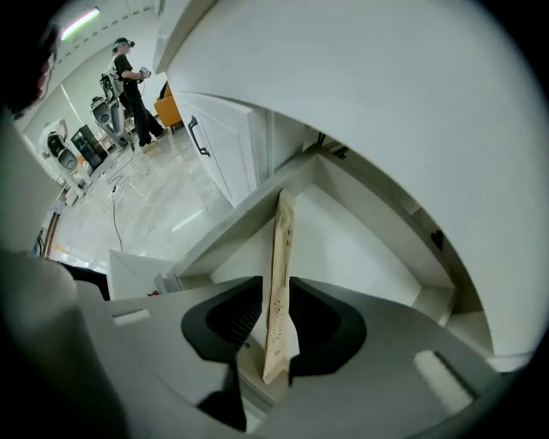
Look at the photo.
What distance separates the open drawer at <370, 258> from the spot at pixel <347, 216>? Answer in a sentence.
Measured in 3D, the distance from the open drawer at <370, 258> to the spot at pixel <347, 216> is 7.3 cm.
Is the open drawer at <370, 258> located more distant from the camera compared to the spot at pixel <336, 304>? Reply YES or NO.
YES
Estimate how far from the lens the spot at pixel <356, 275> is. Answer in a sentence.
The range from the camera to the spot at pixel <356, 275> is 15.9 cm.
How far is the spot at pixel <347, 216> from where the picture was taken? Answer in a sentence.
From the viewpoint of this photo, the spot at pixel <347, 216> is 18.7 cm away.
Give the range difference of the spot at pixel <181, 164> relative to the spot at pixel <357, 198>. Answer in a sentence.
Relative to the camera, the spot at pixel <181, 164> is deeper than the spot at pixel <357, 198> by 89.0 cm.
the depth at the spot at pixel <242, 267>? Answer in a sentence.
The camera's distance to the spot at pixel <242, 267> comes out to 18.0 cm.
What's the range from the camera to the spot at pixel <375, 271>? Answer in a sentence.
In camera coordinates, the spot at pixel <375, 271> has a depth of 15.6 cm.
